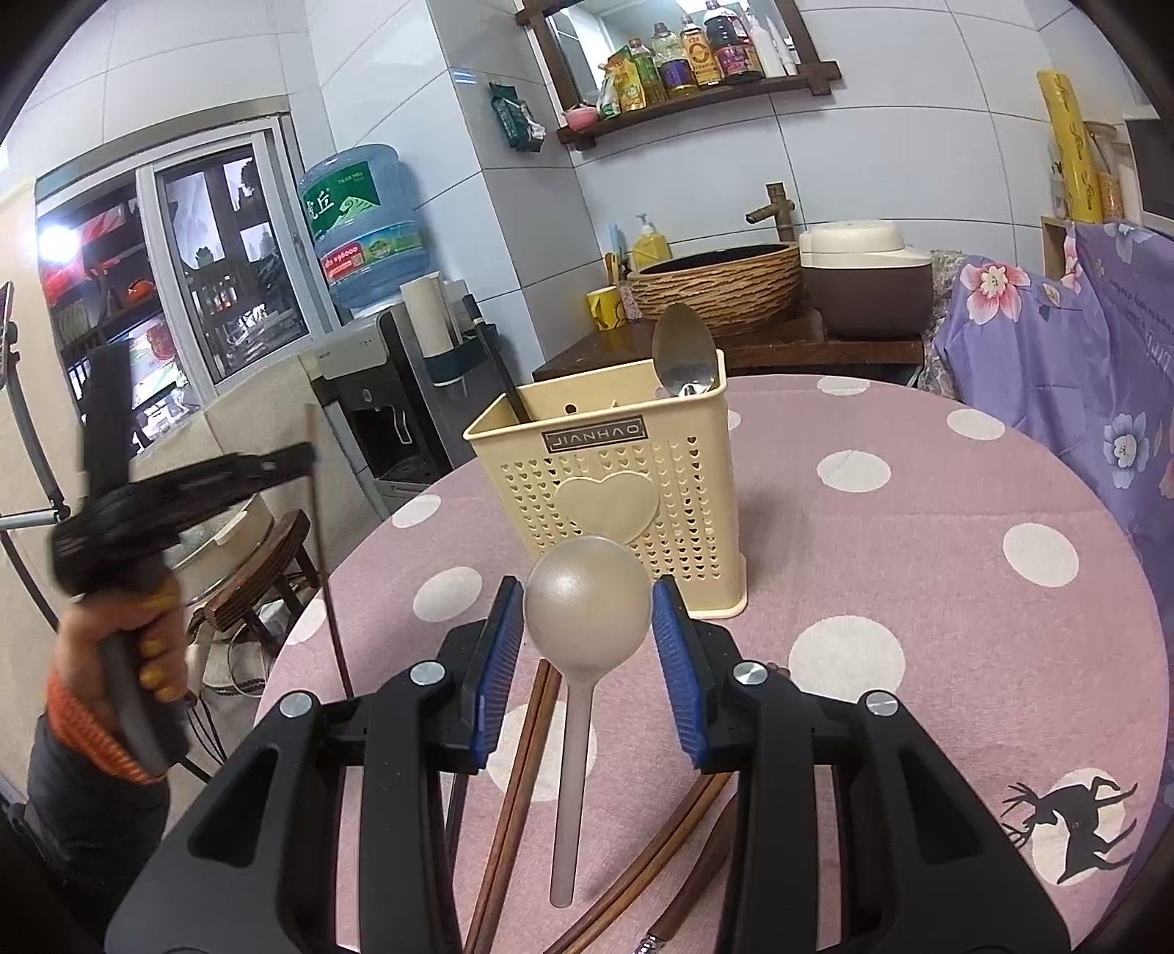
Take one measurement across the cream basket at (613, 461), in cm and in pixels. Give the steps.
Actual size ≈ 12.9 cm
Edges: (506, 511), (733, 483)
Apparent size = √((733 - 506)² + (511 - 483)²) = 229 px
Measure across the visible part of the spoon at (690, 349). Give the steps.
Actual size ≈ 3.6 cm
Edges: (652, 349), (715, 349)
Apparent size = 715 - 652 = 63 px
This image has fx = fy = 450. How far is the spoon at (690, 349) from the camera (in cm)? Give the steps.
Depth = focal length · actual size / apparent size = 450 · 3.6 / 63 = 25.7 cm
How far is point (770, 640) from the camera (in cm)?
24.4
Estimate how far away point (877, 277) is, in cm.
51.7
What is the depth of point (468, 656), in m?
0.086
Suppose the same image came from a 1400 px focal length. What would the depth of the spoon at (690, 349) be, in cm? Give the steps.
Depth = focal length · actual size / apparent size = 1400 · 3.6 / 63 = 80.0 cm
